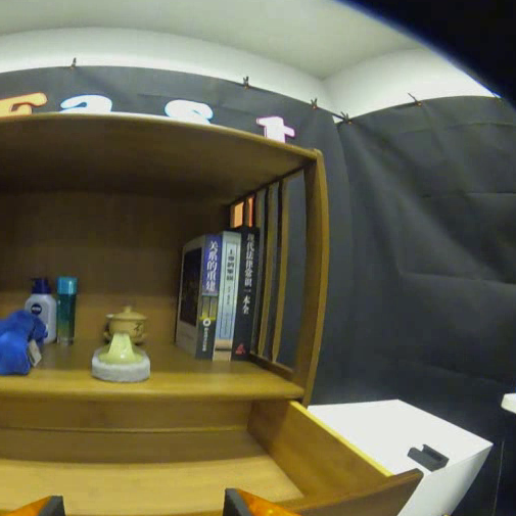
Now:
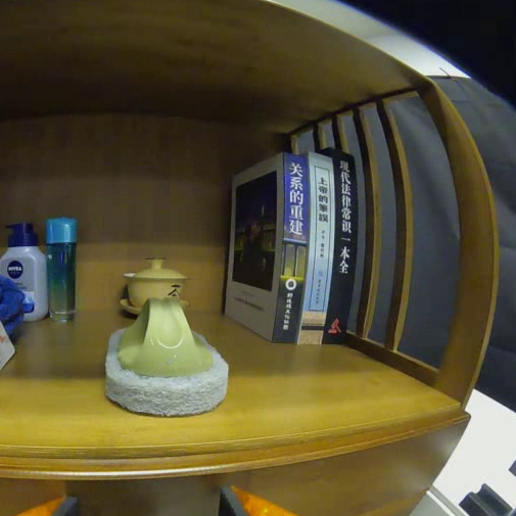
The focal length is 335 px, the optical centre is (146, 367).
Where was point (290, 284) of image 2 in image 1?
[206, 322]
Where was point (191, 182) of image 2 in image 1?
[155, 249]
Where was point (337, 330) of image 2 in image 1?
[242, 351]
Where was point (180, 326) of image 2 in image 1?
[126, 343]
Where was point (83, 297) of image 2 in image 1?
[79, 330]
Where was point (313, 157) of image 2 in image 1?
[226, 235]
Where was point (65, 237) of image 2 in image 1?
[69, 290]
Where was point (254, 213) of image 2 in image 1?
[191, 274]
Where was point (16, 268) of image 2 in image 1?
[37, 308]
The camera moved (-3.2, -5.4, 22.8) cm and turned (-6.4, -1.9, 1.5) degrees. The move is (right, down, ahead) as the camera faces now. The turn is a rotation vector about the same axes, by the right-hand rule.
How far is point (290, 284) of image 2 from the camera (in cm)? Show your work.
Match in image 1: (206, 322)
Lens distortion: too large to triangulate
Depth ≈ 32.1 cm
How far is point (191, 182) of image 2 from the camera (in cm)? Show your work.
Match in image 1: (155, 249)
Lens distortion: too large to triangulate
Depth ≈ 42.3 cm
